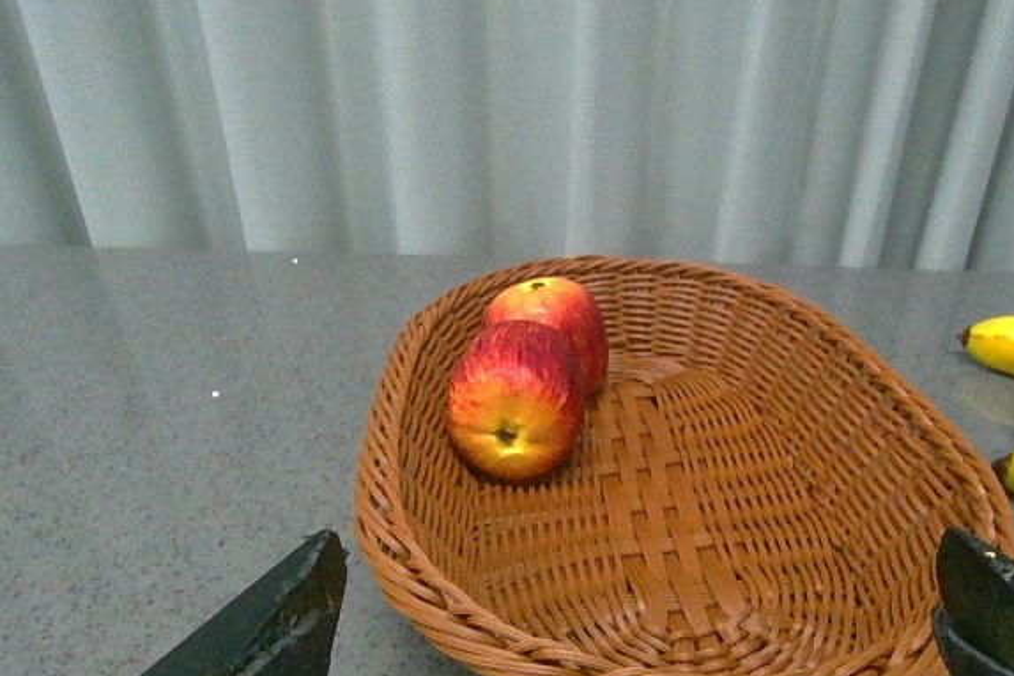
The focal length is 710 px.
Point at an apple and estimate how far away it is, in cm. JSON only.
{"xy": [517, 386], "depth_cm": 31.0}
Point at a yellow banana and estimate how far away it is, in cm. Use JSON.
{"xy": [1013, 345], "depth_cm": 46.5}
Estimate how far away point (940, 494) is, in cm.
26.7
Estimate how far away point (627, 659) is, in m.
0.253
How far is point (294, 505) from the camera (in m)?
0.343
